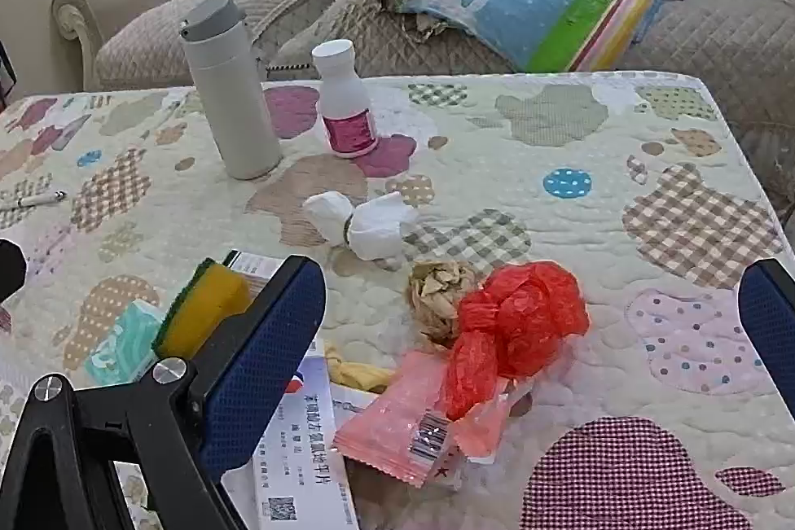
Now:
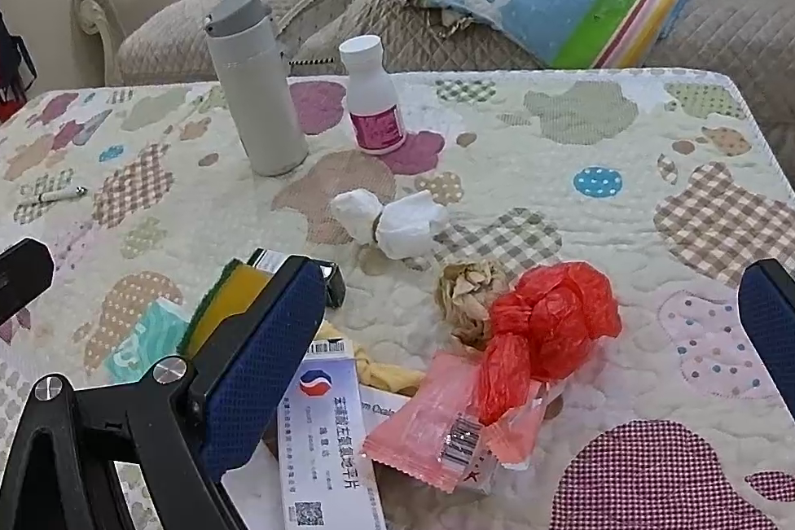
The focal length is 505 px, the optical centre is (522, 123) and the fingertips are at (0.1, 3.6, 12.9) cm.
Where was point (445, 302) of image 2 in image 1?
[415, 301]
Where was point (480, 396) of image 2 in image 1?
[448, 392]
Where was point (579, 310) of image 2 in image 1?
[546, 307]
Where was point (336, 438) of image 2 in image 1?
[307, 434]
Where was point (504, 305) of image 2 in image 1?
[471, 303]
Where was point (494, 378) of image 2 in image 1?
[460, 374]
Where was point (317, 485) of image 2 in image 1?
[289, 481]
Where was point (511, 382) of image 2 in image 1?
[478, 378]
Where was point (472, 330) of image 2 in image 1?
[441, 329]
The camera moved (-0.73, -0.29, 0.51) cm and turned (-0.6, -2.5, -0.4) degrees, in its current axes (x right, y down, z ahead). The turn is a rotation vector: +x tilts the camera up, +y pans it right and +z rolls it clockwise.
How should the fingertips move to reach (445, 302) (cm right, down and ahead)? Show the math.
Same point in image 1: (415, 301)
Lens distortion: small
With the camera's turn undone = (415, 301) rotated by (0.6, 2.5, 0.4) degrees = (437, 293)
Shift in y = 293 - 302 = -9 px, too small to triangulate
Depth by eye ~ 29.2 cm
Right of the camera ~ -4.7 cm
Down from the camera ~ 10.9 cm
Offset = (right, down, depth) - fingertips = (-4.7, 10.9, 29.2) - (0.1, 3.6, 12.9) = (-4.8, 7.3, 16.3) cm
Between the fingers? no
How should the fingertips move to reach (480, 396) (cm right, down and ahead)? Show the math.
Same point in image 1: (448, 392)
Lens distortion: noticeable, but triangulation still works here
With the camera's turn undone = (448, 392) rotated by (0.6, 2.5, 0.4) degrees = (469, 383)
Shift in y = 383 - 396 = -13 px
Pixels from centre = 383 - 123 = 260 px
Depth = (focal length * move down - pixels from centre * move ahead) / shift = (505 * (-0.29) - 260 * 0.51) / (-13) = (-146.45 - 132.6) / (-13) = -279.05 / (-13) = 21.5 cm
Right of the camera ~ -2.0 cm
Down from the camera ~ 13.1 cm
Offset = (right, down, depth) - fingertips = (-2.0, 13.1, 21.5) - (0.1, 3.6, 12.9) = (-2.1, 9.5, 8.6) cm
Between the fingers? no
